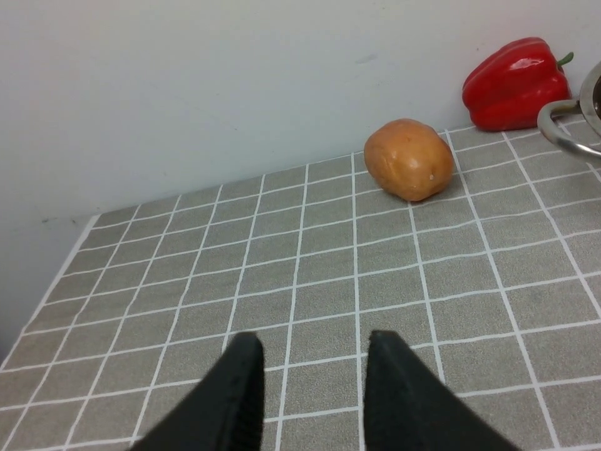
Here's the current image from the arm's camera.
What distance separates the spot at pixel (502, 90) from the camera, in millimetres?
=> That's 499 mm.
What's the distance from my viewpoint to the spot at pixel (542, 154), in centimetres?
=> Its depth is about 47.5 cm.
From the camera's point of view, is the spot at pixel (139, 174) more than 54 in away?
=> no
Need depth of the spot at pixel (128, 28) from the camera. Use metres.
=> The depth is 0.519 m.
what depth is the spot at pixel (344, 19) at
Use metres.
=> 0.508 m from the camera.
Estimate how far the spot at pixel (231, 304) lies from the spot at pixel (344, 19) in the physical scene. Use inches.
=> Roughly 10.7 in in a straight line.
